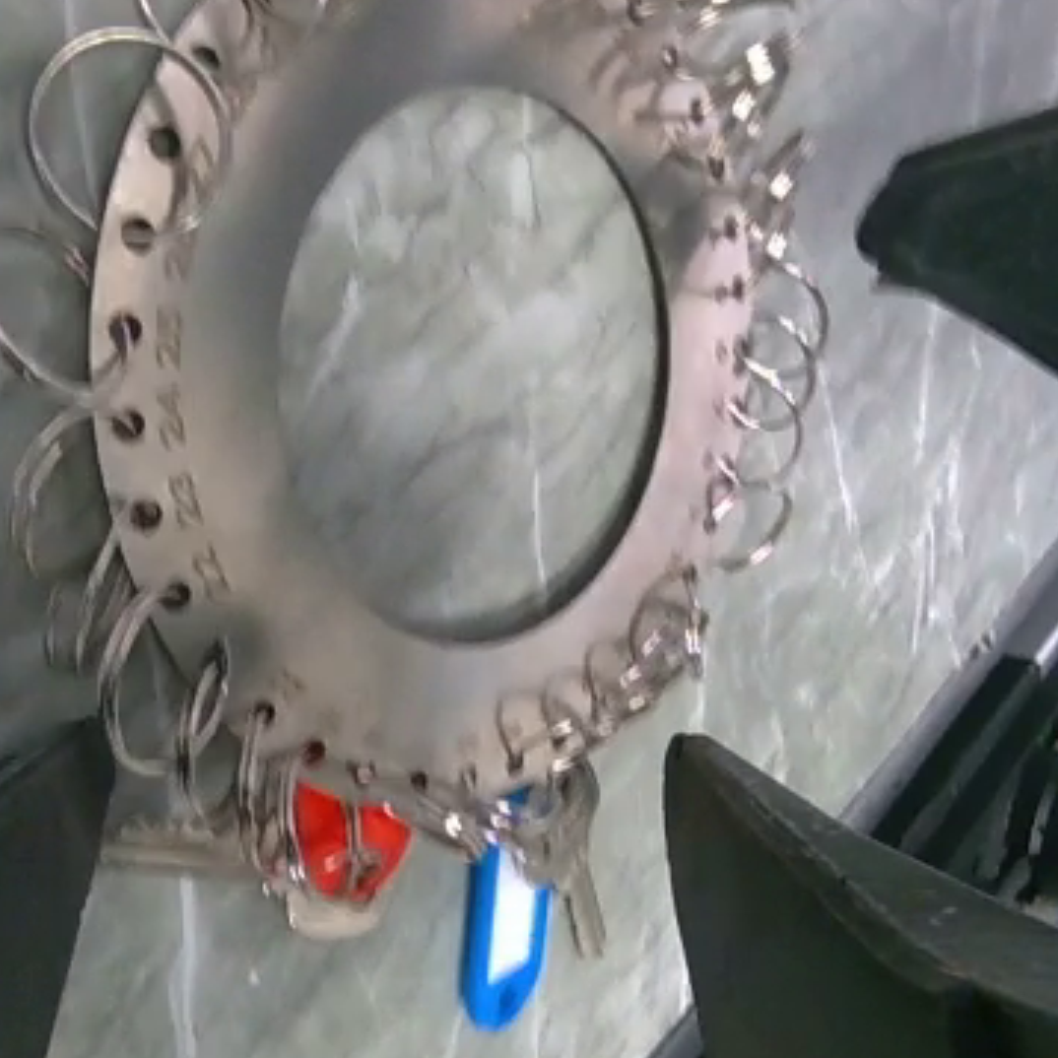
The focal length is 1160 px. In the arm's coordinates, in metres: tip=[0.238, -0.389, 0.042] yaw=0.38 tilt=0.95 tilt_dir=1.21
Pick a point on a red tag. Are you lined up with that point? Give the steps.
Red tag: at (320, 814)
Going straight down, the gripper lands at: (250, 699)
Error right in the image ≈ 0.009 m
Error up in the image ≈ -0.020 m
Image right, in the arm's axes = (cos(yaw), sin(yaw)) = (cos(0.38), sin(0.38)) = (0.929, 0.371)
Image up, in the arm's axes = (-sin(yaw), cos(yaw)) = (-0.371, 0.929)
Move = error right * image right + error up * image up = 0.009 * (0.929, 0.371) + (-0.020) * (-0.371, 0.929) = (0.016, -0.015) m
Goal = tip + move = (0.238, -0.389) + (0.016, -0.015) = (0.254, -0.404) m
Length of the move = sqrt(0.016^2 + (-0.015)^2) = 0.022 m
Lined up (within 0.02 m)? 0.022 >= 0.02, so no
